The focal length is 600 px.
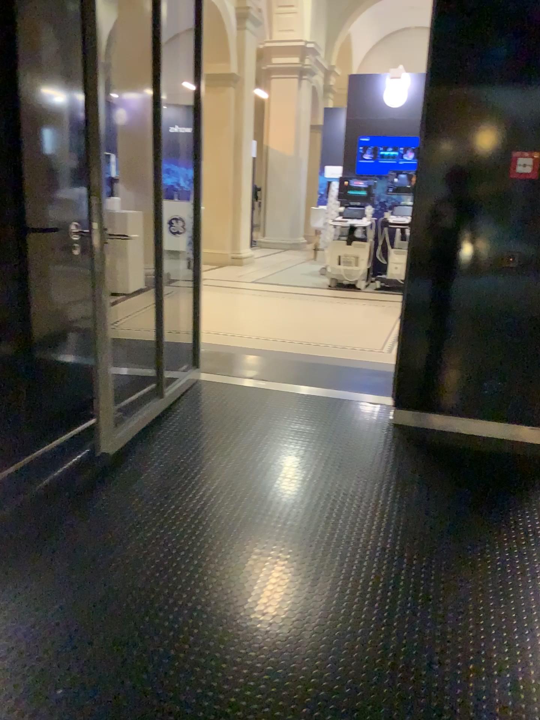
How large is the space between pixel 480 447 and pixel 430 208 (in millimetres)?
1308

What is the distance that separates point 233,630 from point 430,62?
108 inches

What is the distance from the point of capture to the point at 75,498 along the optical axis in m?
2.64

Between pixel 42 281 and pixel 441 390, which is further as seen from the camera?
pixel 441 390

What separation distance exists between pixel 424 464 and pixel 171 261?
194cm

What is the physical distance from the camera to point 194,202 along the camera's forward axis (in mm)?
3842

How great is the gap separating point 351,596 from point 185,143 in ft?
9.23

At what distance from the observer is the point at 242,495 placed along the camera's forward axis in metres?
2.72

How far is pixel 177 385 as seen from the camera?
3764 mm

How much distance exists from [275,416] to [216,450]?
22.2 inches

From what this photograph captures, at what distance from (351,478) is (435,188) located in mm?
1578

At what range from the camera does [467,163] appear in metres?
3.09

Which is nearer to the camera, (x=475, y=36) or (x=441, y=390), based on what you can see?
(x=475, y=36)

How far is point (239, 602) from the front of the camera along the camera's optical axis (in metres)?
2.07

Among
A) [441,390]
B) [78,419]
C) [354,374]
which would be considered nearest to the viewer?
[78,419]

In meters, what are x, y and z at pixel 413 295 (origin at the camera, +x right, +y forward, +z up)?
(0.82, 3.38, 0.32)

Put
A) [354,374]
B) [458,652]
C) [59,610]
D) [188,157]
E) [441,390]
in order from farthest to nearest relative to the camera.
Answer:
[354,374]
[188,157]
[441,390]
[59,610]
[458,652]

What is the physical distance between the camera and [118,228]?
9.14 feet

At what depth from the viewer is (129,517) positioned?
2523mm

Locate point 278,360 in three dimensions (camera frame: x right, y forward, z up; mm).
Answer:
(75, 4680, -62)

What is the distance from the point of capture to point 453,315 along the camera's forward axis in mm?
3297

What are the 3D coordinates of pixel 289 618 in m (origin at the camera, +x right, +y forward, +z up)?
(0.07, 2.00, -0.89)
